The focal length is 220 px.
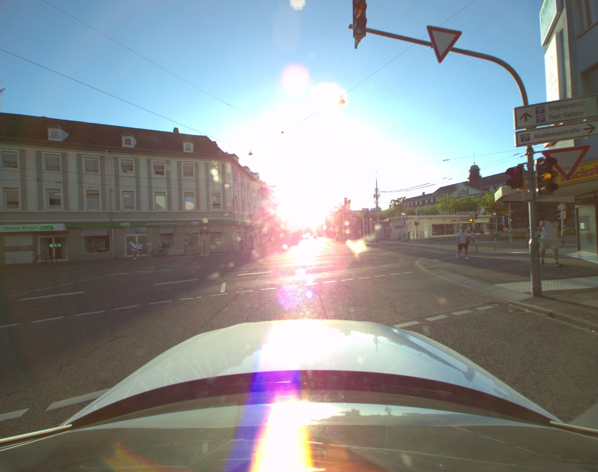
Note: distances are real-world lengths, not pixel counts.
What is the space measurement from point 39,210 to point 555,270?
35775 mm

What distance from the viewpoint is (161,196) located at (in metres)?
24.8

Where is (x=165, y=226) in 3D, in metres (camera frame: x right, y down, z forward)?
(-15.13, -0.93, 24.58)

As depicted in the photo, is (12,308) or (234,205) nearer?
(12,308)

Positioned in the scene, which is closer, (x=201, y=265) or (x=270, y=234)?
(x=201, y=265)

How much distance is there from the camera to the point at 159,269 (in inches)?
484

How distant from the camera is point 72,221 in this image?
21.8 m

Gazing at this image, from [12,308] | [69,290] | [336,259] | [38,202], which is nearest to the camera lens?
[12,308]

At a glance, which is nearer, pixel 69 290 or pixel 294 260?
pixel 69 290

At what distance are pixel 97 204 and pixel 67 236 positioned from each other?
12.9ft

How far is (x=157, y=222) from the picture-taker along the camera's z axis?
24.0m

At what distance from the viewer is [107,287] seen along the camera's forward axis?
807 centimetres

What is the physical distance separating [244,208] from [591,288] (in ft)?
103

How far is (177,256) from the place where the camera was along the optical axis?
76.1ft

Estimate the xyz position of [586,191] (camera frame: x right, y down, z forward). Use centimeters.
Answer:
(1212, -183, 957)

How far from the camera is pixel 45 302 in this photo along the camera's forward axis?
6.42 metres

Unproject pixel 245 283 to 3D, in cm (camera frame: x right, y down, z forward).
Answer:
(-194, 162, 753)

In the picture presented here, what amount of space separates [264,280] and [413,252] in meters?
12.0

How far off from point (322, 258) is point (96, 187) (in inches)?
968

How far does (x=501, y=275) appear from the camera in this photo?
7.17 metres

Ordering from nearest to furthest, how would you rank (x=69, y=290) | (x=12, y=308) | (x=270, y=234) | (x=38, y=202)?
(x=12, y=308)
(x=69, y=290)
(x=38, y=202)
(x=270, y=234)

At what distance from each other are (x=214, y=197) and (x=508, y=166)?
87.4ft

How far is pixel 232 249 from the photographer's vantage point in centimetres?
2715
